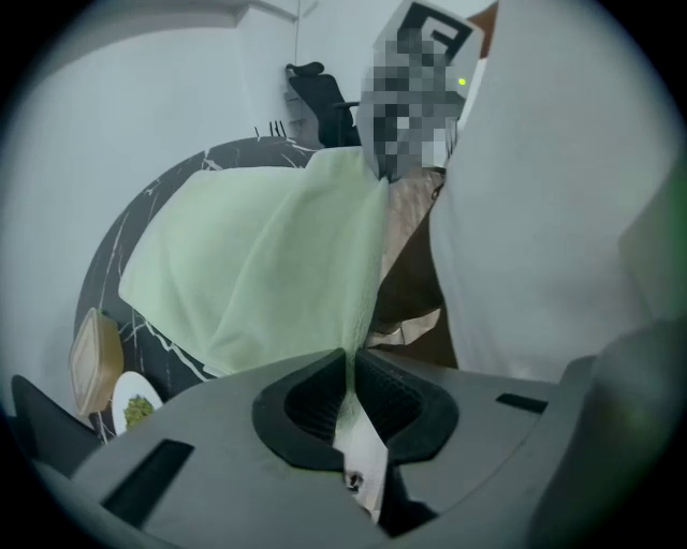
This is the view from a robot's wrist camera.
Estimate depth: the towel at (258, 258).
=> 15.0 centimeters
Checking: how far is the spot at (396, 332) from my camera right now?
=> 89.4 centimeters
Give the depth of the spot at (245, 147) relative to the camera.
=> 33.8 centimeters
is the spot at (277, 350) further away than 30 centimeters from cam
Reply YES or NO.
=> NO
Let me know the depth of the spot at (321, 182).
=> 18.4 centimeters
